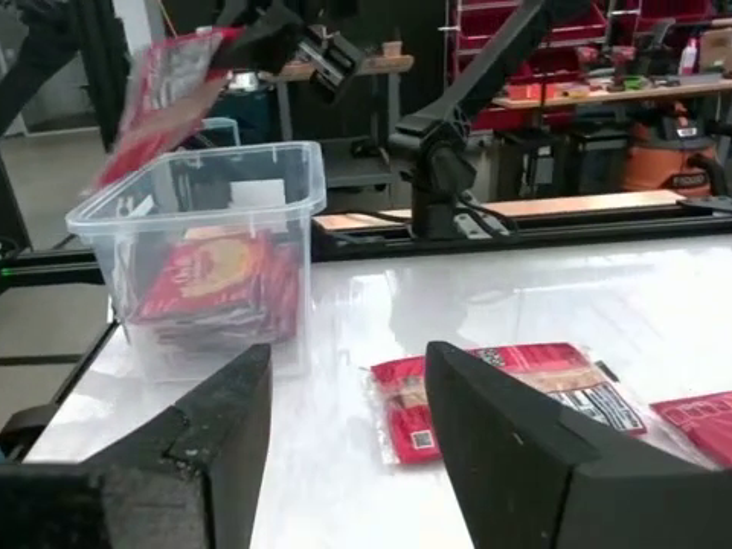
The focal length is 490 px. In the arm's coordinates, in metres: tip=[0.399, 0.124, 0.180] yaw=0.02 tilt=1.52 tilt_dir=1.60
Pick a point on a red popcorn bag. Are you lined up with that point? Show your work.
Red popcorn bag: at (165, 87)
Going straight down, the gripper lands: below the image
Error right in the image ≈ -0.109 m
Error up in the image ≈ 0.317 m
Image right, in the arm's axes = (cos(yaw), sin(yaw)) = (cos(0.02), sin(0.02)) = (1.000, 0.020)
Image up, in the arm's axes = (-sin(yaw), cos(yaw)) = (-0.020, 1.000)
Move = error right × image right + error up × image up = -0.109 × (1.000, 0.020) + 0.317 × (-0.020, 1.000) = (-0.115, 0.315) m
Goal = tip + move = (0.399, 0.124) + (-0.115, 0.315) = (0.284, 0.439) m
Distance to move = √((-0.115)² + 0.315²) = 0.335 m
Lined up (within 0.02 m)? 0.335 ≥ 0.02, so no
